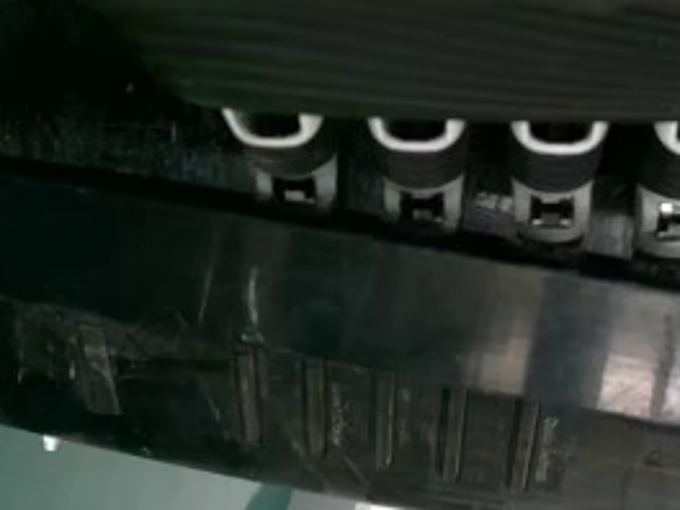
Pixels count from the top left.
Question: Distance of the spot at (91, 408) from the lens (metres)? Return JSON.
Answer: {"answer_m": 0.257}

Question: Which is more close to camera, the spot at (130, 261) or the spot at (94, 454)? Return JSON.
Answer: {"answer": "spot at (130, 261)"}

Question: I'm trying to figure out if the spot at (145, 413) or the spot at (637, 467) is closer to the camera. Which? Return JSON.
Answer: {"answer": "spot at (637, 467)"}

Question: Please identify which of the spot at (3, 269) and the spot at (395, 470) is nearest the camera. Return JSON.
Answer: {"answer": "spot at (3, 269)"}

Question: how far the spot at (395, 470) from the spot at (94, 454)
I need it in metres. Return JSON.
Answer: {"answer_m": 0.214}

